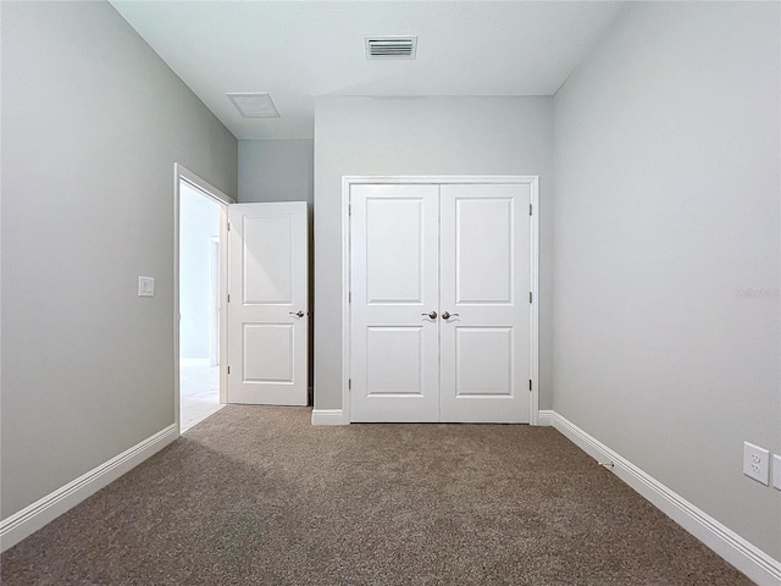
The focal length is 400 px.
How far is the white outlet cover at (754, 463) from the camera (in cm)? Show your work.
Edges: (745, 441), (767, 485)
Actual size: about 18.0 cm
Apparent size = sqrt((767 - 745)^2 + (485 - 441)^2) = 49 px
Distance = focal length * actual size / apparent size = 400 * 18.0 / 49 = 146.9 cm
